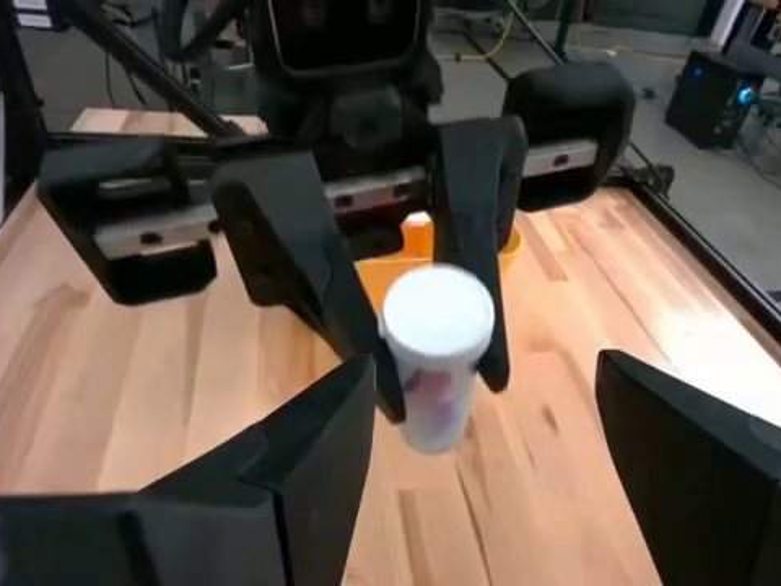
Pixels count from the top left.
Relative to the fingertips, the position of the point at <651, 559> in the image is lower.
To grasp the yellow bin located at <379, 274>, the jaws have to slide left.
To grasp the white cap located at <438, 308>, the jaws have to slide left.
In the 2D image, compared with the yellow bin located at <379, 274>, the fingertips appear lower.
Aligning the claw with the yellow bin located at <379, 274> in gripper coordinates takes 6.4 centimeters to the left and 7.8 centimeters down.
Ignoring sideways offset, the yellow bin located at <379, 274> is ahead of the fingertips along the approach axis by 29.3 centimeters.
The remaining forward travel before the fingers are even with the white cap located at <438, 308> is 1.9 centimeters.
